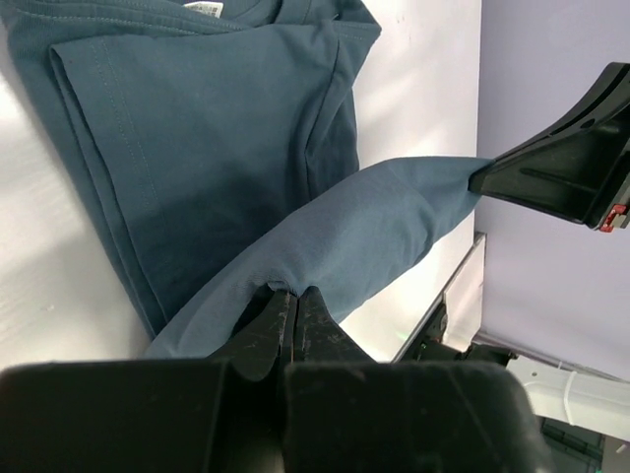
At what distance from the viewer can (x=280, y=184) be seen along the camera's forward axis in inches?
11.36

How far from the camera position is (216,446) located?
0.038 m

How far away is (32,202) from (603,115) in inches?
12.72

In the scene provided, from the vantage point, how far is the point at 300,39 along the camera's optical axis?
0.261 meters

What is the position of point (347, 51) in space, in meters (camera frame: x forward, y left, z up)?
(0.294, -0.023, 0.146)

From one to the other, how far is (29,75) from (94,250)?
8.7cm

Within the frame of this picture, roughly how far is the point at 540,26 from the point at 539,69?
2.26 inches

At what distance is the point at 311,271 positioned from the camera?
139mm

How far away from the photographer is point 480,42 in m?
0.582

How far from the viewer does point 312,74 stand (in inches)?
11.04

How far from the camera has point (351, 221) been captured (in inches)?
6.71

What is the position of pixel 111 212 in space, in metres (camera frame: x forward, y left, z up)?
(0.201, 0.108, 0.016)

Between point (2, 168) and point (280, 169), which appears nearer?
point (2, 168)

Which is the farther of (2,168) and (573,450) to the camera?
(573,450)

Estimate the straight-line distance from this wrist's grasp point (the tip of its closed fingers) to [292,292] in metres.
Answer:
0.024

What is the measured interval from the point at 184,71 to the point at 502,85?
1.817 feet

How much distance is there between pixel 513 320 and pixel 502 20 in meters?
0.614

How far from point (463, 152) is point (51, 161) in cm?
54.5

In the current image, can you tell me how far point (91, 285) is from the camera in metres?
0.208

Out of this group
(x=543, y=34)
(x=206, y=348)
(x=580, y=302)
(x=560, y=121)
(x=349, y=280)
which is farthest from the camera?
(x=580, y=302)

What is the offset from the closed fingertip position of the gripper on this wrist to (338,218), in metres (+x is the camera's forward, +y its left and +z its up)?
(0.018, -0.015, 0.027)

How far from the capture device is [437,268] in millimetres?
624

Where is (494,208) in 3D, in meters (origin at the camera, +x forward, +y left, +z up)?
(0.731, -0.337, 0.064)

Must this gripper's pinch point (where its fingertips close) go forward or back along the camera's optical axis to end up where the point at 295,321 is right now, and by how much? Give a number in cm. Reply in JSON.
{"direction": "back", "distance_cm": 4.9}

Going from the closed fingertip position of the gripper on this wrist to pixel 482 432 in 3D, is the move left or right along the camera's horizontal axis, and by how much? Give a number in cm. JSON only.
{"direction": "right", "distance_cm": 1.9}

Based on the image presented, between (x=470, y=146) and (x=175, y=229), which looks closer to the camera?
(x=175, y=229)

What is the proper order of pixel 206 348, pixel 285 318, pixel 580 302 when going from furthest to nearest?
pixel 580 302
pixel 206 348
pixel 285 318
